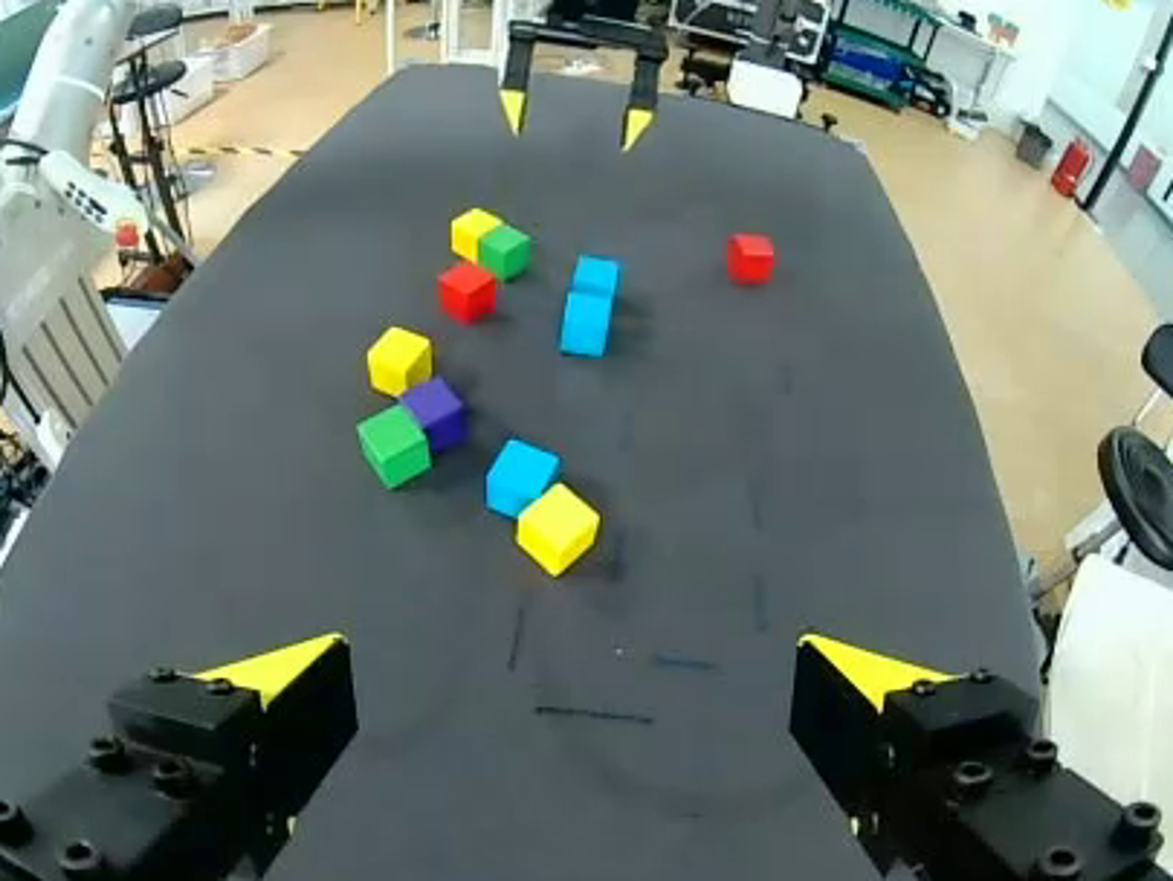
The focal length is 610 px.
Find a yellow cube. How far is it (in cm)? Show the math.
Pixel: (560, 525)
Edge pixels: (532, 554), (583, 503)
Apparent size = √((583 - 532)² + (554 - 503)²) = 72 px
Actual size ≈ 3.8 cm
Depth = focal length · actual size / apparent size = 610 · 3.8 / 72 = 32.2 cm
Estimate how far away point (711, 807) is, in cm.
25.4
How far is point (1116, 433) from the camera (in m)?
0.845
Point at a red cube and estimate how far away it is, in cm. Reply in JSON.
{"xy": [470, 291], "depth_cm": 41.0}
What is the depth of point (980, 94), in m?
3.385
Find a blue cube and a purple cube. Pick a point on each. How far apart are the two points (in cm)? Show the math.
Blue cube: pixel (522, 473), depth ≈ 32.4 cm
Purple cube: pixel (432, 401), depth ≈ 34.4 cm
Offset across the image ≈ 6.8 cm
Depth offset = 34.4 - 32.4 = 2.0 cm
Total distance = √(offset across the image² + depth offset²) = √(6.8² + 2.0²) = 7.1 cm
